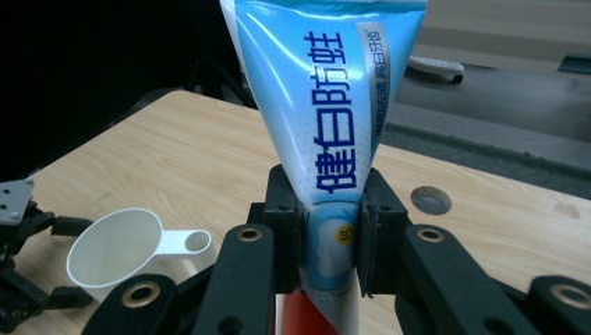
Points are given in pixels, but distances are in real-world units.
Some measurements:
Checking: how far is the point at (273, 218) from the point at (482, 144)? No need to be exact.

155 cm.

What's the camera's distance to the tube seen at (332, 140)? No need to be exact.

8 cm.

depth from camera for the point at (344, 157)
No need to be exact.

8 cm.

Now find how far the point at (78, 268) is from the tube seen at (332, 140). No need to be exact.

27 cm.

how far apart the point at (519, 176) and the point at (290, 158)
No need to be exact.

145 cm.

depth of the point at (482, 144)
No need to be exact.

137 cm.

